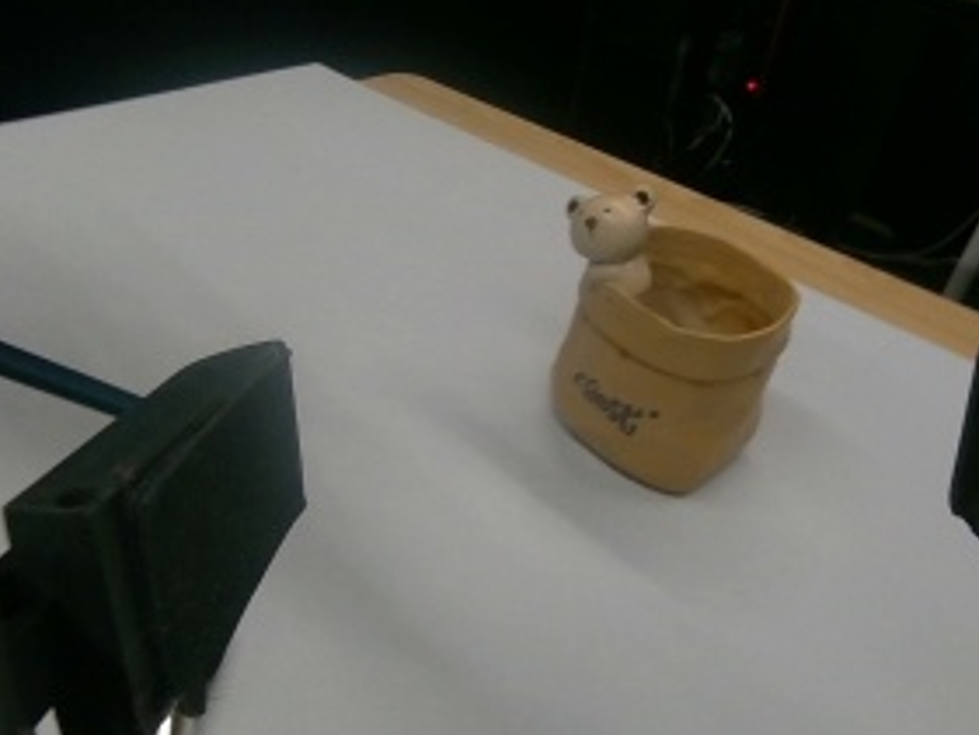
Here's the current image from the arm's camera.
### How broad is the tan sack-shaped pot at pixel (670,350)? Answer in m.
0.071 m

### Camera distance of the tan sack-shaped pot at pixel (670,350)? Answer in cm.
25.1 cm

